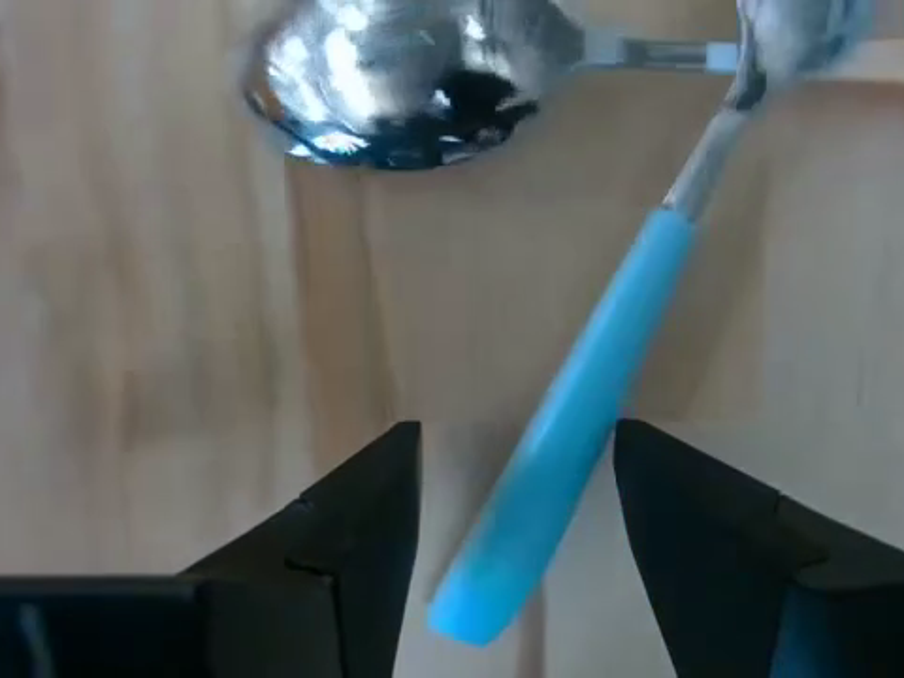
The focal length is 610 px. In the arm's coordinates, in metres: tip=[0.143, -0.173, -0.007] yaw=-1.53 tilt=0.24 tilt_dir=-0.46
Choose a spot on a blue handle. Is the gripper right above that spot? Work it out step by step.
Blue handle: pixel (505, 556)
Where the gripper would land: (520, 443)
Offset right in the picture ≈ -0.003 m
Offset up in the picture ≈ -0.022 m
Picture right, in the arm's axes = (cos(yaw), sin(yaw)) = (cos(-1.53), sin(-1.53)) = (0.041, -0.999)
Picture up, in the arm's axes = (-sin(yaw), cos(yaw)) = (0.999, 0.041)
Move = offset right × picture right + offset up × picture up = -0.003 × (0.041, -0.999) + (-0.022) × (0.999, 0.041) = (-0.022, 0.002) m
Target = tip + move = (0.143, -0.173) + (-0.022, 0.002) = (0.121, -0.171) m
Length of the move = √((-0.022)² + 0.002²) = 0.022 m
Lined up (within 0.02 m)? 0.022 ≥ 0.02, so no
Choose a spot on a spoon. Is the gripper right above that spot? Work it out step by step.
Spoon: pixel (797, 31)
Where the gripper would land: (520, 443)
Offset right in the picture ≈ 0.050 m
Offset up in the picture ≈ 0.074 m
Picture right, in the arm's axes = (cos(yaw), sin(yaw)) = (cos(-1.53), sin(-1.53)) = (0.041, -0.999)
Picture up, in the arm's axes = (-sin(yaw), cos(yaw)) = (0.999, 0.041)
Move = offset right × picture right + offset up × picture up = 0.050 × (0.041, -0.999) + 0.074 × (0.999, 0.041) = (0.076, -0.047) m
Target = tip + move = (0.143, -0.173) + (0.076, -0.047) = (0.219, -0.220) m
Length of the move = √(0.076² + (-0.047)²) = 0.089 m
Lined up (within 0.02 m)? 0.089 ≥ 0.02, so no
